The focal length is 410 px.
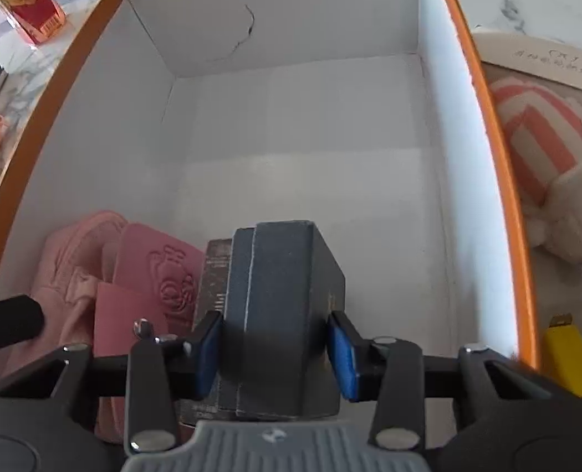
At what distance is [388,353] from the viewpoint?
9.2 cm

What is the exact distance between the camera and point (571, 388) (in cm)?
13.9

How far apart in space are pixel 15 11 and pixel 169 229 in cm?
43.9

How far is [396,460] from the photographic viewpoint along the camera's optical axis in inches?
2.10

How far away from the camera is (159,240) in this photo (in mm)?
193

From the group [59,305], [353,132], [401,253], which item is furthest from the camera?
[353,132]

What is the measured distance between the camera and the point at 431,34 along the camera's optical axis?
0.748ft

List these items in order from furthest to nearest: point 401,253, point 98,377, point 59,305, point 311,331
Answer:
point 401,253 > point 59,305 > point 311,331 > point 98,377

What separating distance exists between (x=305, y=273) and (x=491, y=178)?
0.244ft

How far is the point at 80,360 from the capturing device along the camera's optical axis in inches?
3.13

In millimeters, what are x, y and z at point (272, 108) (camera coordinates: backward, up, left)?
(-301, 95, 14)

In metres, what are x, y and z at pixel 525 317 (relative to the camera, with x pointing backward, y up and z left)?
(-0.103, -0.023, -0.066)

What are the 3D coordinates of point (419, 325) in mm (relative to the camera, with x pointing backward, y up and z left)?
(-214, -49, -70)

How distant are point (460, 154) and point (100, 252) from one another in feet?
0.603

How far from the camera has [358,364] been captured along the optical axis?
0.319ft

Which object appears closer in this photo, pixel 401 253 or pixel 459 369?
pixel 459 369

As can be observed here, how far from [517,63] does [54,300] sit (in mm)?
303

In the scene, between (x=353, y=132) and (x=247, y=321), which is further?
(x=353, y=132)

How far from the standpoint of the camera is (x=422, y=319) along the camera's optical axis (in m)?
0.216

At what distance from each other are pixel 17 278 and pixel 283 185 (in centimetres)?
17.2

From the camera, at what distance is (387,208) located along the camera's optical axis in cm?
24.8

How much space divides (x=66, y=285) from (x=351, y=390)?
139mm

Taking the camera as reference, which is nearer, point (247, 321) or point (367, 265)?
point (247, 321)
